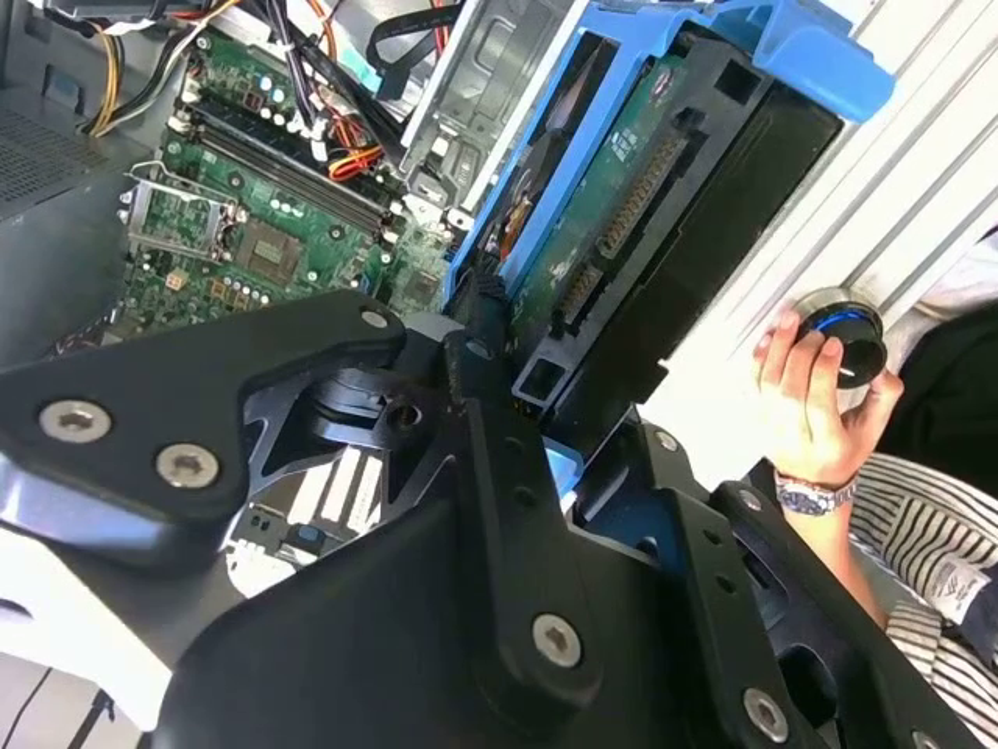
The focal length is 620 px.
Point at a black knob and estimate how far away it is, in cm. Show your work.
Pixel: (836, 312)
Opposite edges: (811, 294), (879, 374)
Span in the image = sqrt((879 - 811)^2 + (374 - 294)^2) = 105 px
Real span: about 7.5 cm
Distance = focal length * real span / span in the image = 620 * 7.5 / 105 = 44.3 cm
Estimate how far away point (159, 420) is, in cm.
6.8
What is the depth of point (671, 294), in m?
0.118
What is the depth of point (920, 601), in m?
0.670
